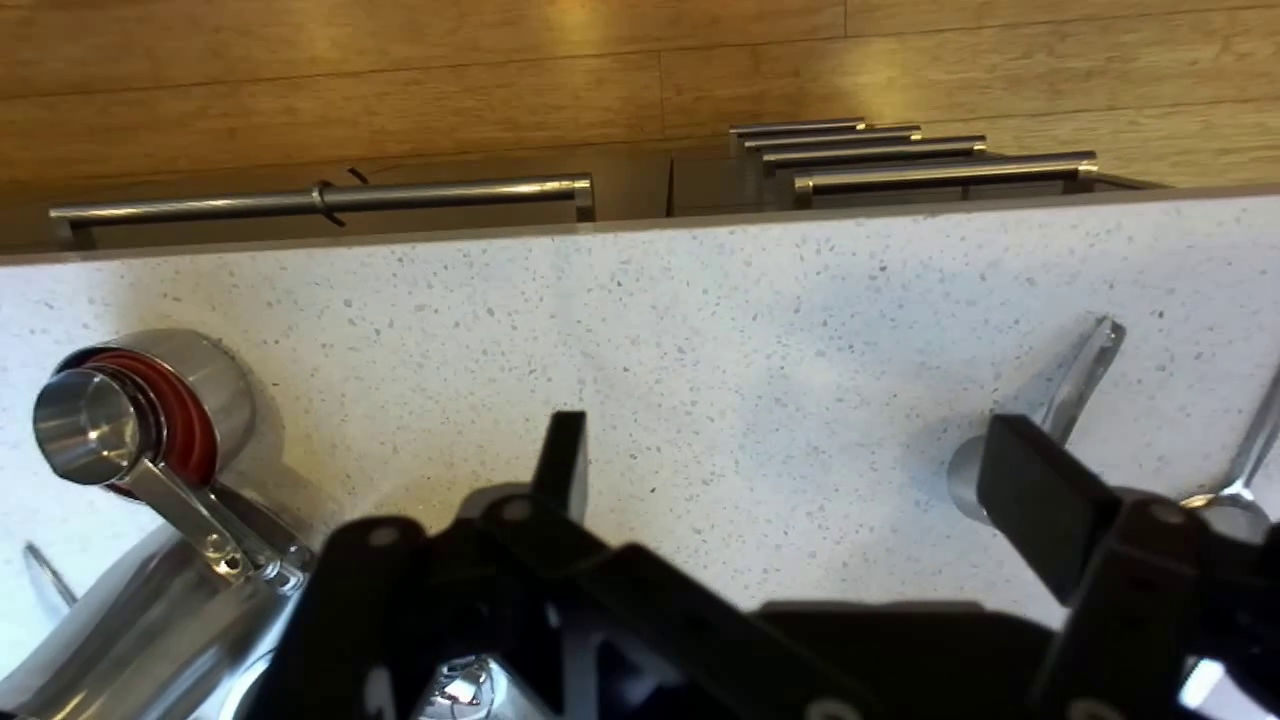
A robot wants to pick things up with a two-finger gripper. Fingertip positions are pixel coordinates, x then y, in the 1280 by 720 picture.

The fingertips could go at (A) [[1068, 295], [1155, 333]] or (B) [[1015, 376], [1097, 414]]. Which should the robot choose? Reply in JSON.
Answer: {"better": "B", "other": "misses"}

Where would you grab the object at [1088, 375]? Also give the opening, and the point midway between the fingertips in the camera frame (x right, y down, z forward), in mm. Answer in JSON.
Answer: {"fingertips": [[1054, 354], [1104, 389]], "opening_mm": 35, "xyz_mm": [223, 5, 378]}

